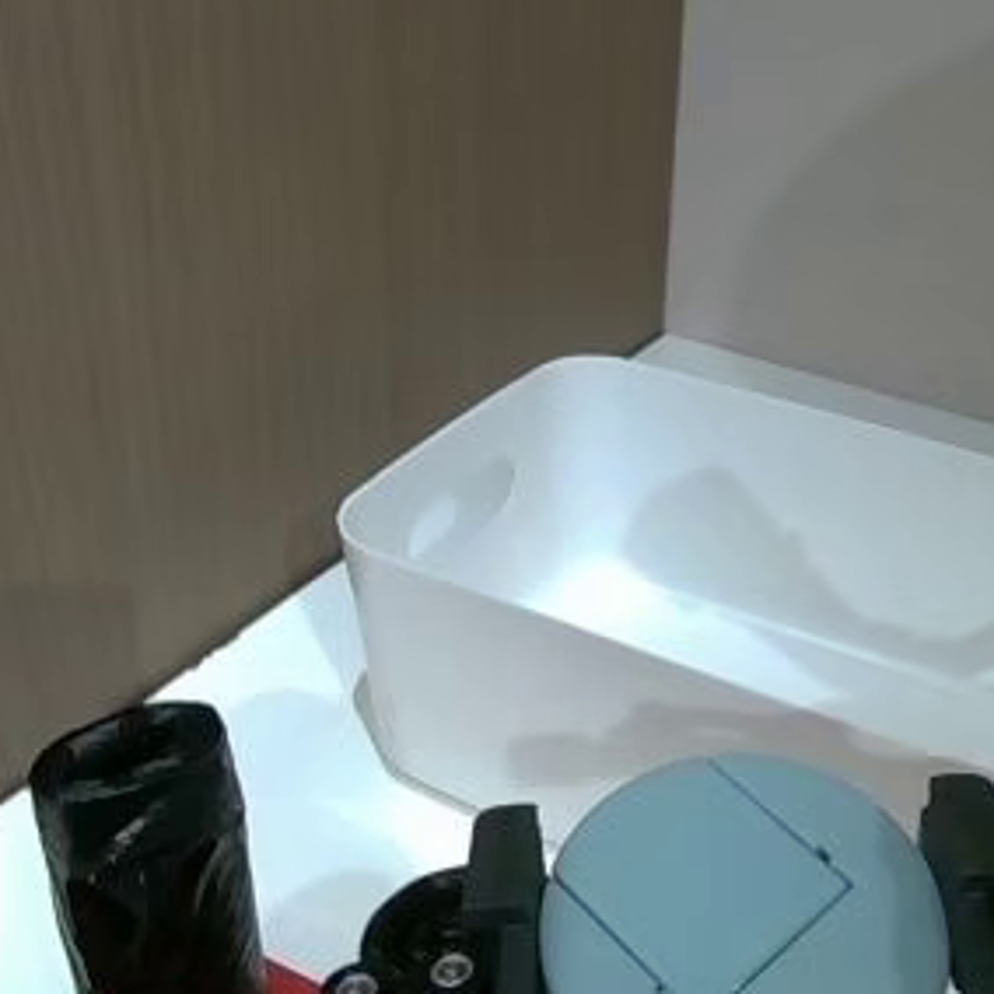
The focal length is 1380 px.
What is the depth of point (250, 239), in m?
0.577
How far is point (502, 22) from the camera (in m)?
0.695
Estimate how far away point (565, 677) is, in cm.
47.4
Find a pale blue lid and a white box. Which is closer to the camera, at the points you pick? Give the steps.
Pale blue lid: pixel (740, 946), depth ≈ 16.5 cm
White box: pixel (747, 589), depth ≈ 65.9 cm
Compare the depths: 16.5 < 65.9
Closer to the camera: pale blue lid
